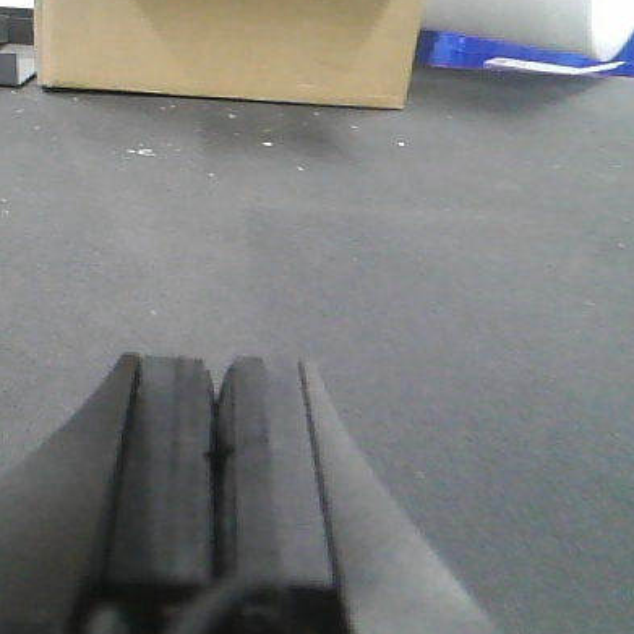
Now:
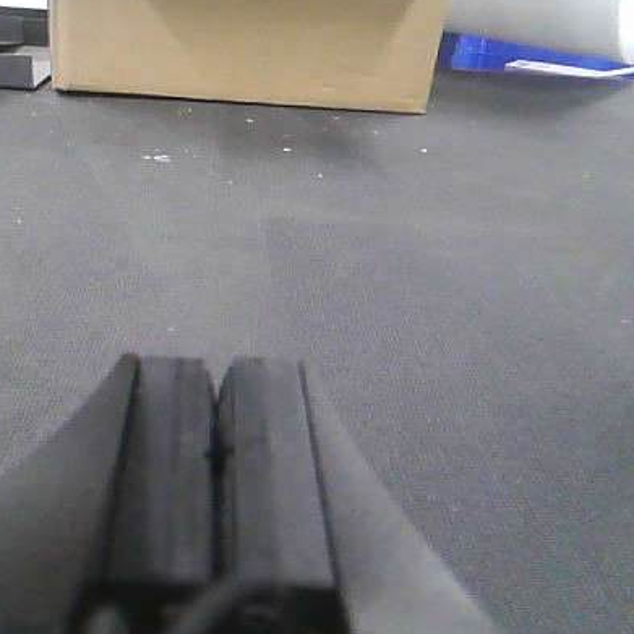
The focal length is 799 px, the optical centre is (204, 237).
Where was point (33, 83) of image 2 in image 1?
[18, 80]
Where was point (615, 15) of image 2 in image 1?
[587, 13]
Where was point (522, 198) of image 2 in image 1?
[495, 189]
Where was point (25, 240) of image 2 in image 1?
[12, 230]
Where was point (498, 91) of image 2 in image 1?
[476, 87]
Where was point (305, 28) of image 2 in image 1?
[286, 26]
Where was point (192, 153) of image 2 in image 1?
[175, 147]
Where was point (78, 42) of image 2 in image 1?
[63, 41]
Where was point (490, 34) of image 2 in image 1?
[468, 32]
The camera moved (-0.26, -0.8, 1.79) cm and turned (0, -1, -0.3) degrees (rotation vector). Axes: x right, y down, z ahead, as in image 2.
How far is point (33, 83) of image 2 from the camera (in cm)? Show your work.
In image 1: (18, 80)
Lens distortion: small
Without the rotation = (18, 80) rotated by (0, 1, 0.3) degrees = (33, 80)
Parallax in y = 80 − 83 = -3 px, too small to triangulate
Estimated depth ≈ 93.8 cm
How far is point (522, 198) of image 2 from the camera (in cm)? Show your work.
In image 1: (495, 189)
Lens distortion: small
Without the rotation = (495, 189) rotated by (0, 1, 0.3) degrees = (511, 190)
Parallax in x = 511 − 522 = -11 px
Pixels from centre = 511 − 204 = 307 px
Depth = (focal length × move right − pixels from centre × move ahead) / parallax = (799 × (-0.26) − 307 × 1.79) / (-11) = (-207.74 − 549.53) / (-11) = -757.27 / (-11) = 68.8 cm
